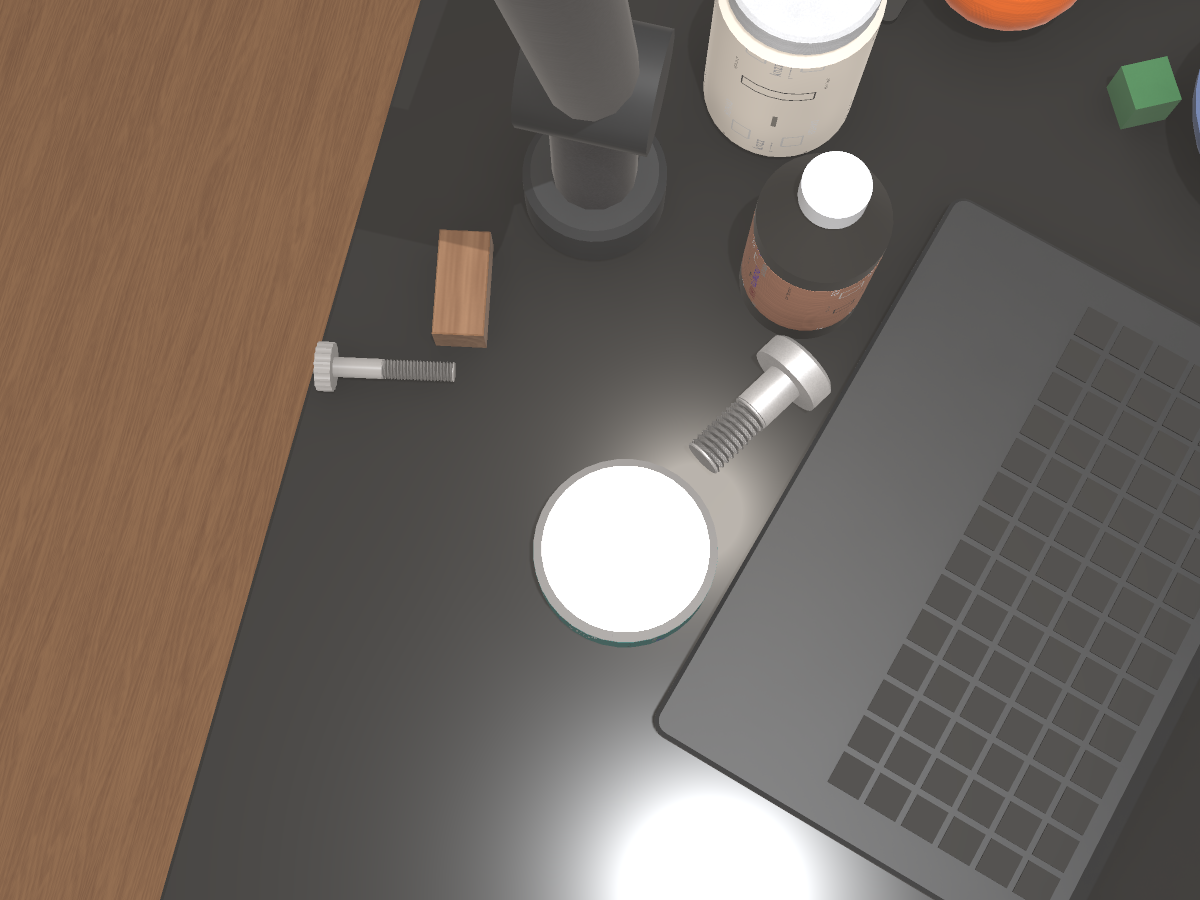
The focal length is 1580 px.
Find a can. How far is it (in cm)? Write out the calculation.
Position in the image: (625, 552)
Endpoints: (625, 459), (625, 646)
Apparent size = 646 - 459 = 187 px
Actual size ≈ 8.6 cm
Distance = focal length * actual size / apparent size = 1580 * 8.6 / 187 = 72.7 cm
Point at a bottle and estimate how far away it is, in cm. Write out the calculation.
Position in the image: (814, 244)
Endpoints: (754, 214), (873, 273)
Apparent size = sqrt((873 - 754)^2 + (273 - 214)^2) = 133 px
Actual size ≈ 5.8 cm
Distance = focal length * actual size / apparent size = 1580 * 5.8 / 133 = 68.9 cm
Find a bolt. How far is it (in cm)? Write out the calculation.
Position in the image: (372, 368)
Endpoints: (314, 365), (454, 377)
Apparent size = sqrt((454 - 314)^2 + (377 - 365)^2) = 141 px
Actual size ≈ 6.6 cm
Distance = focal length * actual size / apparent size = 1580 * 6.6 / 141 = 74.0 cm
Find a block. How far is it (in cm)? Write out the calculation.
Position in the image: (462, 288)
Endpoints: (458, 346), (466, 231)
Apparent size = sqrt((466 - 458)^2 + (346 - 231)^2) = 115 px
Actual size ≈ 5.6 cm
Distance = focal length * actual size / apparent size = 1580 * 5.6 / 115 = 76.9 cm
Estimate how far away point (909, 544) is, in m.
0.746
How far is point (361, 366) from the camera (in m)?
0.760
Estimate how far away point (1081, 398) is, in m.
0.761
